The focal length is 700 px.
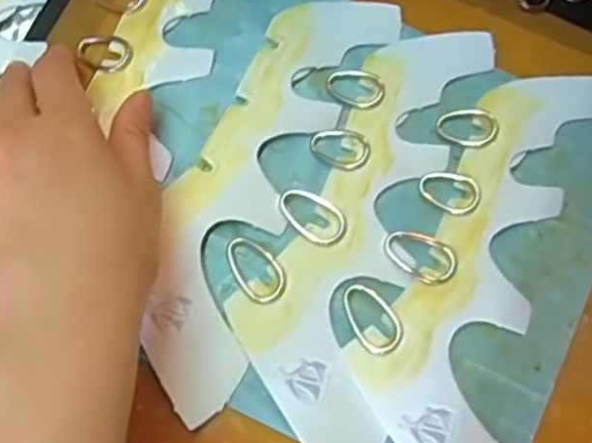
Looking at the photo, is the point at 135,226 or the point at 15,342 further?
the point at 135,226

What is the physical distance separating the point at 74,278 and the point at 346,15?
0.638 feet

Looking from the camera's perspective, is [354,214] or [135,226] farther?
[354,214]

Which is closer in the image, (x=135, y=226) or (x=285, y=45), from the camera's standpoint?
(x=135, y=226)

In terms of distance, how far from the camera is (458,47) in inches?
13.76

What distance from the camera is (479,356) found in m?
0.326

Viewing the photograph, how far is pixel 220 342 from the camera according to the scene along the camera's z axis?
12.72 inches

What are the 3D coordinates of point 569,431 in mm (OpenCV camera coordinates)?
(123, 94, 322)

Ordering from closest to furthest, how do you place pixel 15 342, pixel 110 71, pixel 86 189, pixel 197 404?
pixel 15 342
pixel 86 189
pixel 197 404
pixel 110 71

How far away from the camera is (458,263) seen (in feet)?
1.073

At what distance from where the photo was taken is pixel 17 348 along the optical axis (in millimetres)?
239

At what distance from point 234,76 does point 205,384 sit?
5.85 inches

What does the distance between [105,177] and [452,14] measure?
0.671 feet

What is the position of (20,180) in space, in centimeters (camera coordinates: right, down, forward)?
(-10.4, -1.6, 26.6)

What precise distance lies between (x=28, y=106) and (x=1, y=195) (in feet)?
0.149

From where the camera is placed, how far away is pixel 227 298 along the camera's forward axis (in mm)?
330

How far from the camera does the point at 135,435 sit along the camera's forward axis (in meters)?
0.319

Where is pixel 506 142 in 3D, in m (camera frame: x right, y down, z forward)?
(0.102, -0.039, 0.337)

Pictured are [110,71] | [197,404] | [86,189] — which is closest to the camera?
[86,189]

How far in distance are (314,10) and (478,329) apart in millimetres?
177

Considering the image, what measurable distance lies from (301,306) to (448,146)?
0.107 metres

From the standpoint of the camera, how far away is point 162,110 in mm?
346

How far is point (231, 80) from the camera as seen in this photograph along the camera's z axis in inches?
13.72
